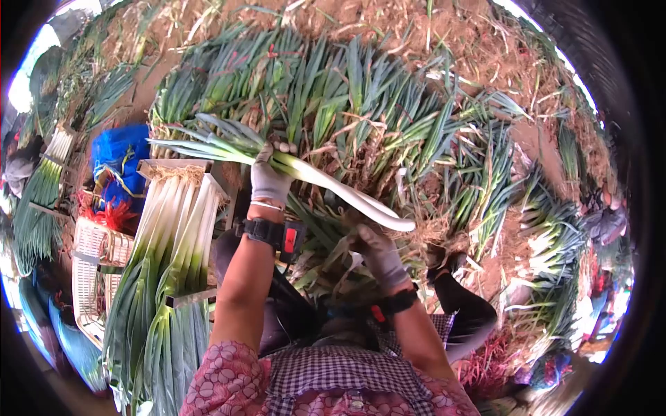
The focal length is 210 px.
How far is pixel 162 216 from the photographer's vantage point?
1.530 ft

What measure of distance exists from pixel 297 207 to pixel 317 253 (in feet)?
0.577

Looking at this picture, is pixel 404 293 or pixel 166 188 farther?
pixel 166 188

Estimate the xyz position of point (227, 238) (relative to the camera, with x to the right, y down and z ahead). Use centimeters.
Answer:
(-17.2, 7.2, 37.2)

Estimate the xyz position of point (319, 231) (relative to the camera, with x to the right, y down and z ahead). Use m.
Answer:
(0.000, 0.101, 0.667)

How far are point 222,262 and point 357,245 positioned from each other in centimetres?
26.5

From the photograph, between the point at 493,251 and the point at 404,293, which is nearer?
the point at 404,293

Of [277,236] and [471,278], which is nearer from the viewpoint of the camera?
[277,236]

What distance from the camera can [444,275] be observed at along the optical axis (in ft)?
2.130

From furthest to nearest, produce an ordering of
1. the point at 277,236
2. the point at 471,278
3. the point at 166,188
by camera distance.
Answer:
the point at 471,278, the point at 166,188, the point at 277,236

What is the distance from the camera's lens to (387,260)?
0.347m

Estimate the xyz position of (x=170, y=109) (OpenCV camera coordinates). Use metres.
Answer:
(-0.654, -0.398, 0.709)

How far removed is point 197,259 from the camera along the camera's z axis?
0.481 meters

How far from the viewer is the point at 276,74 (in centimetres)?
80.1

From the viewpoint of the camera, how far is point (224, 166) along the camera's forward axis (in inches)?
31.05

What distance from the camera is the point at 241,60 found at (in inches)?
31.81

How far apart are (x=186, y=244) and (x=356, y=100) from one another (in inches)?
30.61

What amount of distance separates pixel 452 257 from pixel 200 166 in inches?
37.15

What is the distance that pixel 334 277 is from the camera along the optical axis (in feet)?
1.902

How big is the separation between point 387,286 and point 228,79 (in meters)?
0.999

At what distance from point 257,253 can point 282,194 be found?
0.109m

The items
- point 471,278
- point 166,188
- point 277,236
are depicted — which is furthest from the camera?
point 471,278

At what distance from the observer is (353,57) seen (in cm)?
81.8
